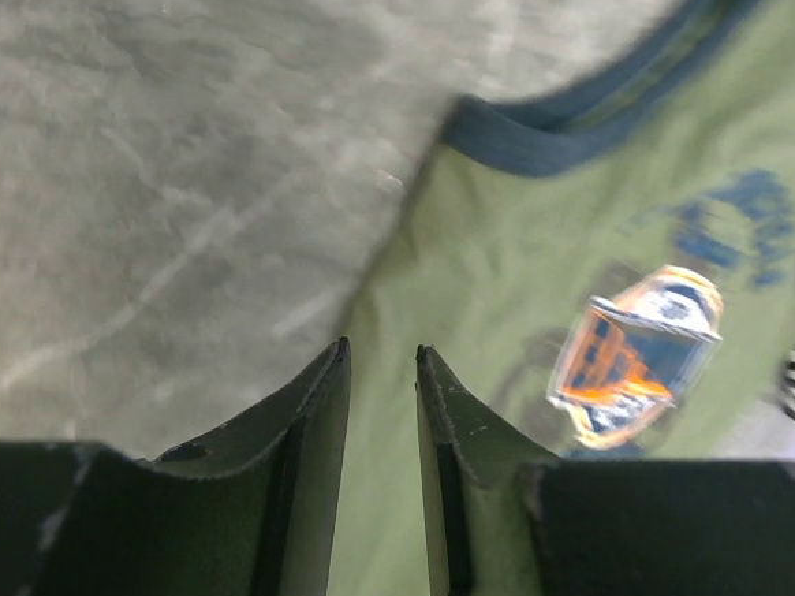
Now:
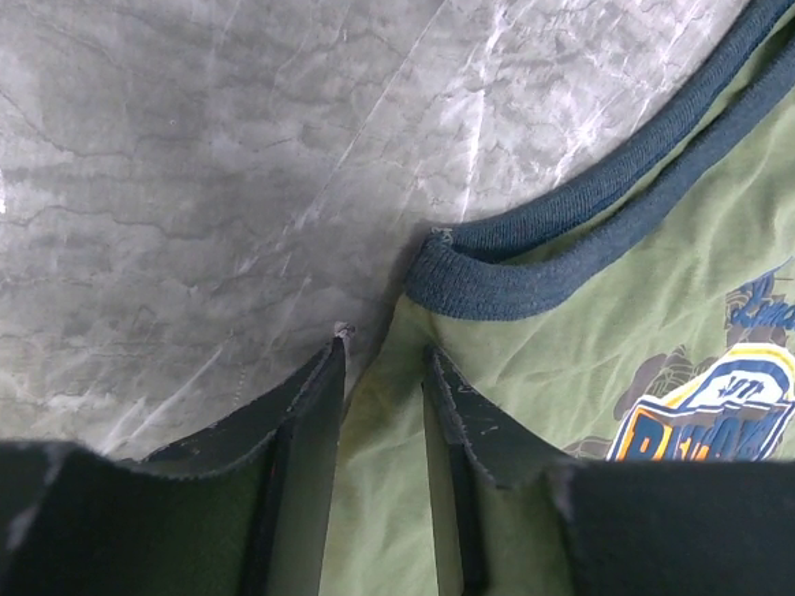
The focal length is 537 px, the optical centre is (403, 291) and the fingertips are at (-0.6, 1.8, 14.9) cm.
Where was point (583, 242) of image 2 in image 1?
[581, 131]
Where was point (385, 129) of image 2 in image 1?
[443, 10]
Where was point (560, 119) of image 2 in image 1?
[570, 34]
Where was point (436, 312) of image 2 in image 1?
[471, 158]
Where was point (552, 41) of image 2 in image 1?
out of view
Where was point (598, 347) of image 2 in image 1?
[577, 233]
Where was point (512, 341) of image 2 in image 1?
[520, 199]
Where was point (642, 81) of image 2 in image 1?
[632, 15]
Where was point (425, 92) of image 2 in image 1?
out of view
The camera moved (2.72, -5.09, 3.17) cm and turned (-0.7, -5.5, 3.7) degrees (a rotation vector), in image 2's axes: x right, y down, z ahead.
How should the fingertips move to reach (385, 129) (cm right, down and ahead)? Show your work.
Match in image 1: (443, 10)
Lens distortion: small
Corrected for the turn = (443, 10) rotated by (0.7, 5.5, -3.7) degrees = (477, -5)
Shift in y = -5 - 129 = -134 px
Pixels from centre = -5 - 291 = -296 px
Depth = (focal length × move down - pixels from centre × move ahead) / shift = (537 × (-5.09) - (-296) × 3.17) / (-134) = (-2733.33 - (-938.32)) / (-134) = -1795.01 / (-134) = 13.4 cm
Right of the camera = (x - centre x) × depth / focal length = (385 - 403) × 13.4 / 537 = -0.4 cm
Down from the camera = (y - centre y) × depth / focal length = (129 - 291) × 13.4 / 537 = -4.0 cm
Offset = (right, down, depth) - fingertips = (-0.4, -4.0, 13.4) - (-0.6, 1.8, 14.9) = (0.2, -5.8, -1.5) cm
If I closed now, would that point be between the fingertips? no
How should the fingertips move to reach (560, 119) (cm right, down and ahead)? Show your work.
Match in image 1: (570, 34)
Lens distortion: small
Corrected for the turn = (570, 34) rotated by (0.7, 5.5, -3.7) degrees = (612, 5)
Shift in y = 5 - 119 = -114 px
Pixels from centre = 5 - 291 = -286 px
Depth = (focal length × move down - pixels from centre × move ahead) / shift = (537 × (-5.09) - (-286) × 3.17) / (-114) = (-2733.33 - (-906.62)) / (-114) = -1826.71 / (-114) = 16.0 cm
Right of the camera = (x - centre x) × depth / focal length = (560 - 403) × 16.0 / 537 = 4.7 cm
Down from the camera = (y - centre y) × depth / focal length = (119 - 291) × 16.0 / 537 = -5.1 cm
Offset = (right, down, depth) - fingertips = (4.7, -5.1, 16.0) - (-0.6, 1.8, 14.9) = (5.3, -6.9, 1.1) cm
If I closed now, would that point be between the fingertips? no
